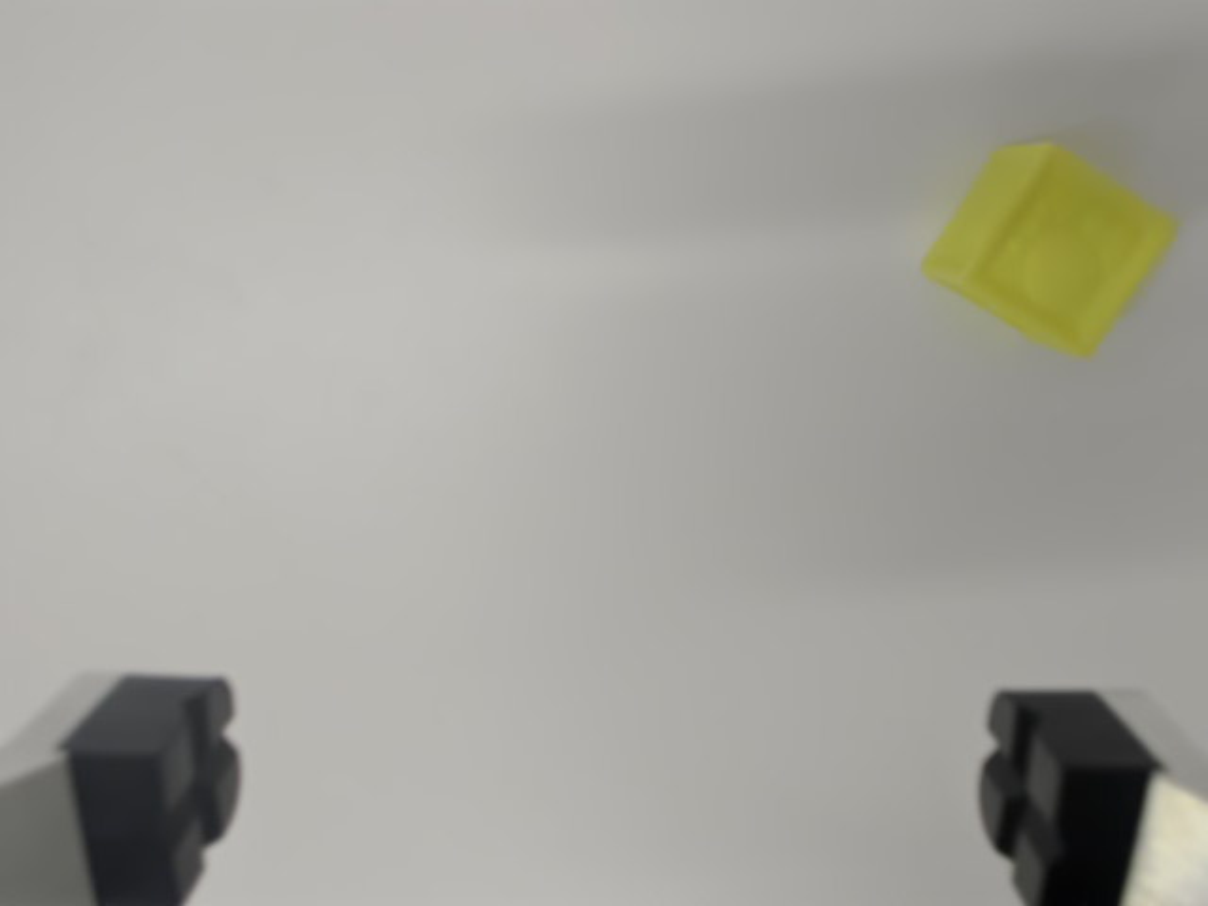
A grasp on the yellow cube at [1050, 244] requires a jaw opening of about 6.7 centimetres.
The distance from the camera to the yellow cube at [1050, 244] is 32.5 centimetres.
